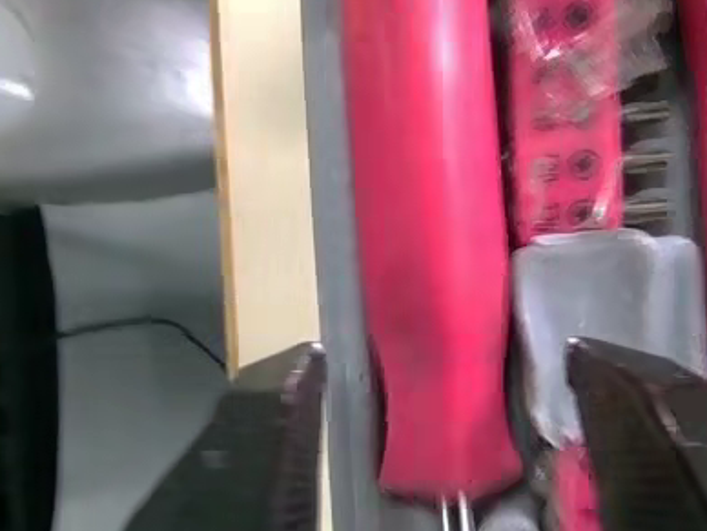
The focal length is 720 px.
What distance separates the red screwdriver seen at (430, 196) from the camera?
=> It's 113mm away.
What's the camera's distance to the surface at (427, 196)?
=> Depth: 114mm.
What's the range from the camera to the surface at (257, 385)?
=> 79mm.
